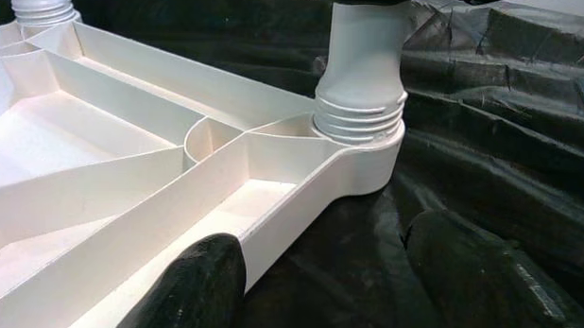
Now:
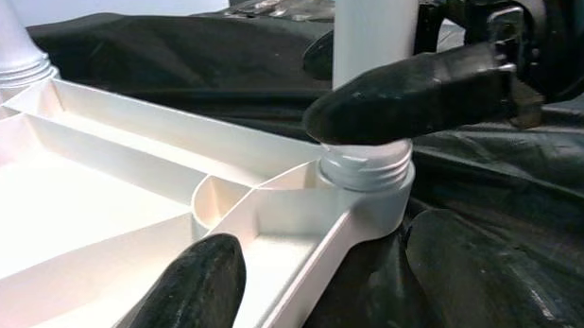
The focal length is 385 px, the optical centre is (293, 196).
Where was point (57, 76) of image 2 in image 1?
[78, 19]
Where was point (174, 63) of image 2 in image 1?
[196, 19]
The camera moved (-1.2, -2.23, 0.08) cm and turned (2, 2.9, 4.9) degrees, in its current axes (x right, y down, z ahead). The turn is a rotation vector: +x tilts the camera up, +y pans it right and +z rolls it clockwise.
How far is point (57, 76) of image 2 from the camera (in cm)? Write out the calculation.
Match in image 1: (78, 19)
Lens distortion: small
Without the rotation = (78, 19) rotated by (-2, -2.9, -4.9) degrees = (41, 50)
Disparity in y = 50 − 76 = -26 px
Pixels from centre = 50 − 196 = -146 px
Depth = (focal length × move down − pixels from centre × move ahead) / disparity = (385 × (-2.23) − (-146) × 0.08) / (-26) = (-858.55 − (-11.68)) / (-26) = -846.87 / (-26) = 32.6 cm
